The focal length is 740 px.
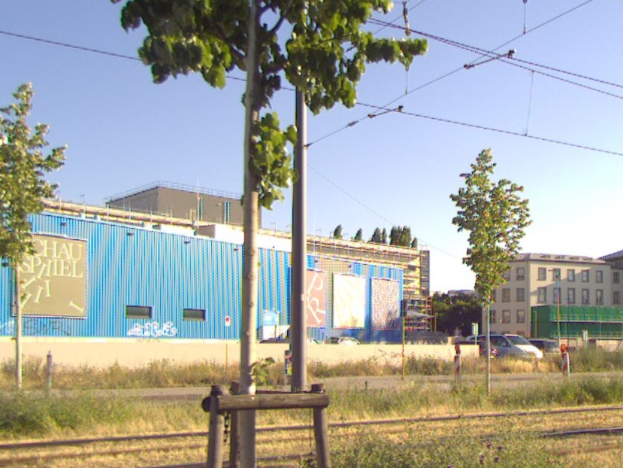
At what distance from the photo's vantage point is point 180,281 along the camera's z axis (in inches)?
1974

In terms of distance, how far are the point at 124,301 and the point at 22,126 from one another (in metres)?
33.5

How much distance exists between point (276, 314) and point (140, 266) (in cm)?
1254

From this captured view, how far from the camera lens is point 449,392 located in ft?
58.5

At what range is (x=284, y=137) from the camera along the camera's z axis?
4.35m

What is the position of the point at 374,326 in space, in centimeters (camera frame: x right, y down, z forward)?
(577, 797, 6615)

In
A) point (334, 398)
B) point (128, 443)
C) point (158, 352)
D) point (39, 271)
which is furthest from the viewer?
point (39, 271)

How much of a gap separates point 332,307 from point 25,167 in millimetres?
47222

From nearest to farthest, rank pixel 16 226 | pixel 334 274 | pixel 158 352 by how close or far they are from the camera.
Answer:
pixel 16 226 < pixel 158 352 < pixel 334 274

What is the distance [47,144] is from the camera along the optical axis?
49.4 ft

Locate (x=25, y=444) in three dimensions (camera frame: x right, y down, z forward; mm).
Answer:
(-4032, 2872, 10685)

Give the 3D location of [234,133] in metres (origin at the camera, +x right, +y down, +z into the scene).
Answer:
(-0.41, -0.52, 4.25)

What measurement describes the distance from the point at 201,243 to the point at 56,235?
10.6 metres

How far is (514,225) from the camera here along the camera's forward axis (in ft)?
65.6

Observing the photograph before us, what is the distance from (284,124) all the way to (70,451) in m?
6.86

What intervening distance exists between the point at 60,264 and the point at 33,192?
100ft

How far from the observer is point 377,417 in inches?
526

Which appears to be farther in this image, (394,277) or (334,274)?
(394,277)

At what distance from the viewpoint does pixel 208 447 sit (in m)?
9.99

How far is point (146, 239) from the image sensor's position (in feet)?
159

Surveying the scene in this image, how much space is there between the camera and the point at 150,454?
9561mm

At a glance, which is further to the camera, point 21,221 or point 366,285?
point 366,285
